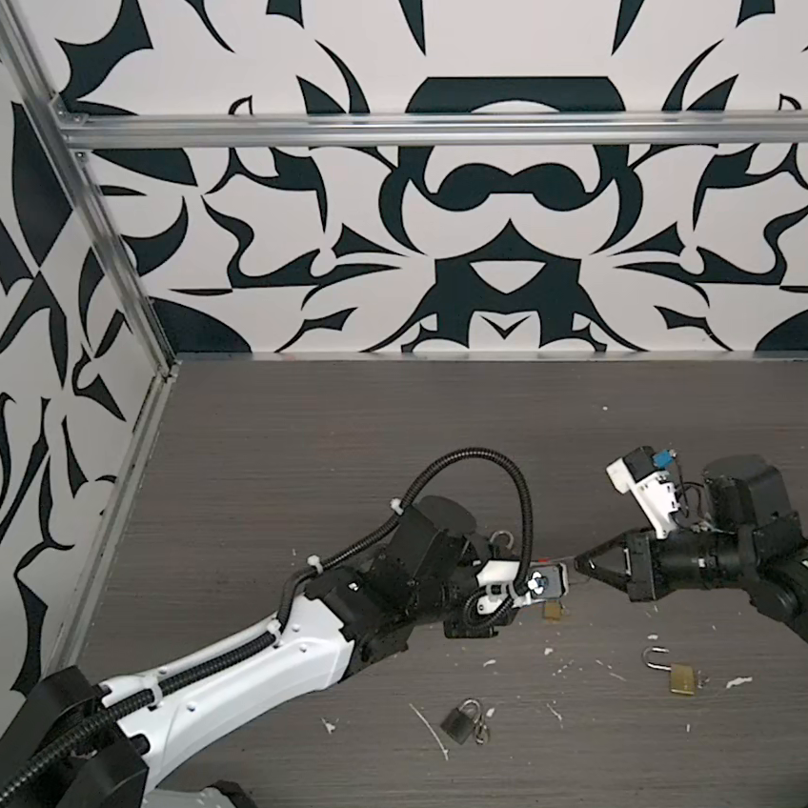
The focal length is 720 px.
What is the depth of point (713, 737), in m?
0.856
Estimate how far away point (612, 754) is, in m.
0.839
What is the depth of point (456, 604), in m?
0.696
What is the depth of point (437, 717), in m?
0.860
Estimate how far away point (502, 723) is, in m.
0.859
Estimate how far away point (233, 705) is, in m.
0.496
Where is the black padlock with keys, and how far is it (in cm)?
(466, 723), 85.0 cm
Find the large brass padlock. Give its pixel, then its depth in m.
(682, 677), 0.882 m
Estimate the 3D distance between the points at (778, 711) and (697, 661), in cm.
10.5
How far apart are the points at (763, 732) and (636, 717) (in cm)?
14.8
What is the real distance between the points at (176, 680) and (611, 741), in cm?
55.5
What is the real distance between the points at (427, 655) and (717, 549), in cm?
41.2
